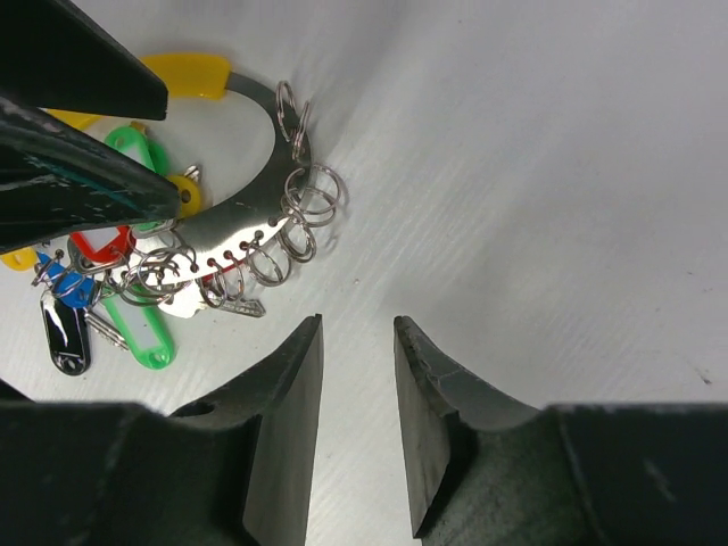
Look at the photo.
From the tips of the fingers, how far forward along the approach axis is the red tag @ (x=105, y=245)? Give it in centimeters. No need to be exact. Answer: About 5 cm.
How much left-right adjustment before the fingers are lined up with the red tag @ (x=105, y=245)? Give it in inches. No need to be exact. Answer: Left by 4 in.
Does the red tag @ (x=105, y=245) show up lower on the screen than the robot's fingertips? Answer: No.
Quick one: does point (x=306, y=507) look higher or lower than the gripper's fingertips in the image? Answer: Lower.
